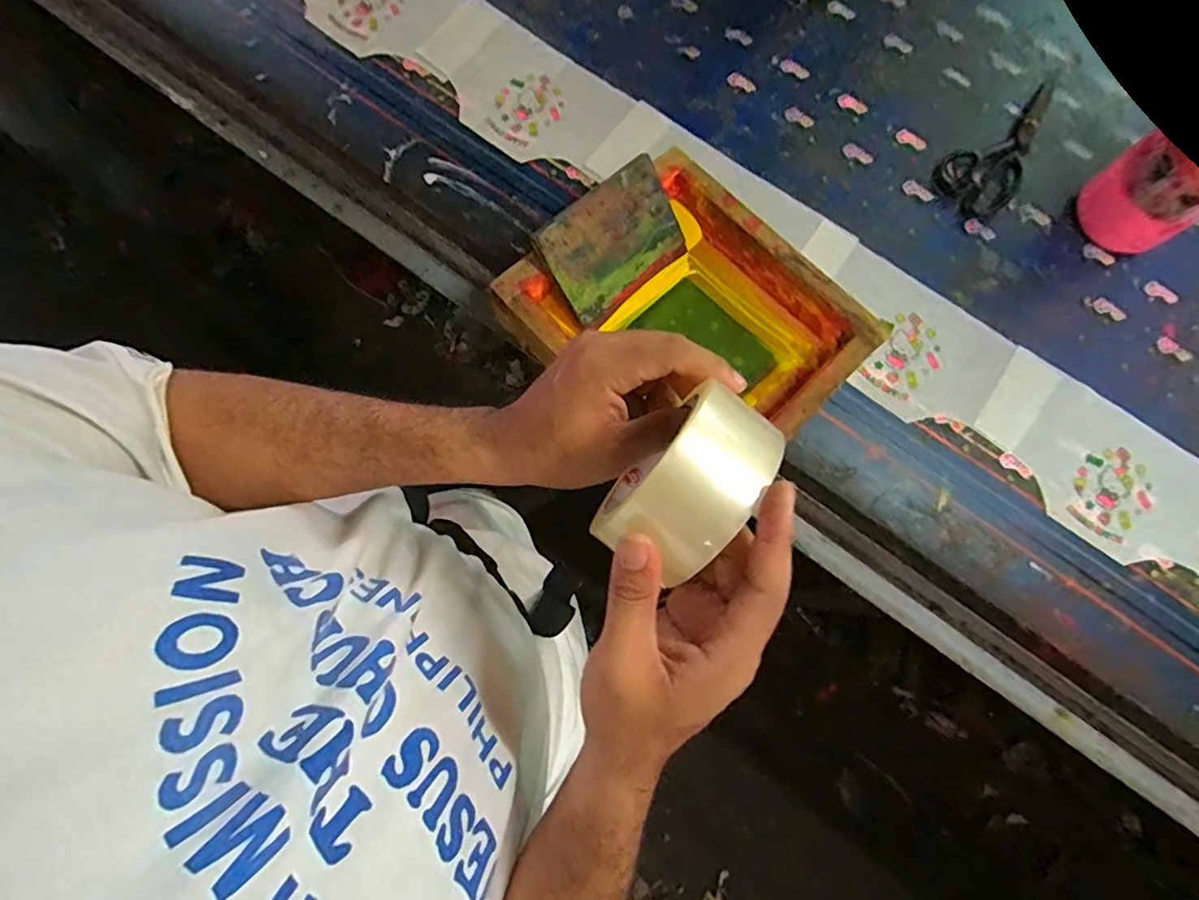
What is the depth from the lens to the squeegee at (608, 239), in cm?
54.2
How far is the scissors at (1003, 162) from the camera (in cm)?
63.0
